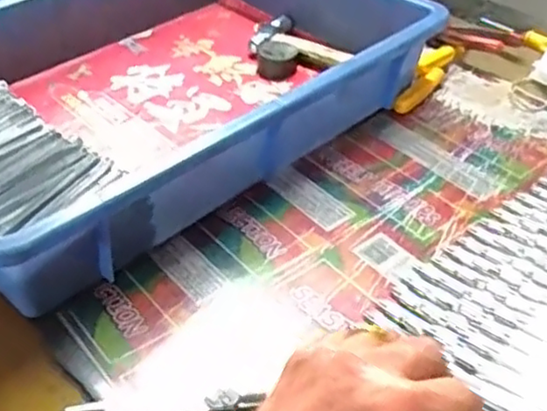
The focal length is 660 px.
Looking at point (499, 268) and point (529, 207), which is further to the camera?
point (529, 207)

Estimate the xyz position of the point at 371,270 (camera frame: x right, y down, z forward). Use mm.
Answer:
(65, 44, 450)

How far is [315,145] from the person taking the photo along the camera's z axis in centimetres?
53.9

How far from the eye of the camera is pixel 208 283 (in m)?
0.432

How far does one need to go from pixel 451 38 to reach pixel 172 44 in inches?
10.69

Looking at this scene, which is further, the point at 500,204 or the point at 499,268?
the point at 500,204

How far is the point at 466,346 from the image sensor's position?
377mm

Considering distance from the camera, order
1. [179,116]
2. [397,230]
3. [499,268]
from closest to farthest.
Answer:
[499,268]
[397,230]
[179,116]

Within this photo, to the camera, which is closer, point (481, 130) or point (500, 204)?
point (500, 204)

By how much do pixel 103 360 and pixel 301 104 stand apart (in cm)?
21.9

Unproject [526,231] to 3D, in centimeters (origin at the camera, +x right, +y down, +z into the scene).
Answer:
(17.2, 1.9, 47.0)

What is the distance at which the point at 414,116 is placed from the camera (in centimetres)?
59.5

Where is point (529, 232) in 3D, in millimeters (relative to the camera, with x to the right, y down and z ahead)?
(174, 19, 469)

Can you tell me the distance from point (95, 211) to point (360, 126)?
0.919 ft

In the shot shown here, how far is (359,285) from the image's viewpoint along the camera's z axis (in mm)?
439

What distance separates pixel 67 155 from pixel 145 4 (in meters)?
0.359

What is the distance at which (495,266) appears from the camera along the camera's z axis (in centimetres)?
43.9

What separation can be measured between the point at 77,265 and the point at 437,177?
288 mm

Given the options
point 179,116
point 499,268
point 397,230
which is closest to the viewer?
point 499,268

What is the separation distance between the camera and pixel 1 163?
440 mm

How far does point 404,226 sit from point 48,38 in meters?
0.393

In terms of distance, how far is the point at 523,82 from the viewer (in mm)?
640

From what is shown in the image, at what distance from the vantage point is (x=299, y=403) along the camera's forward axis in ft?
0.860
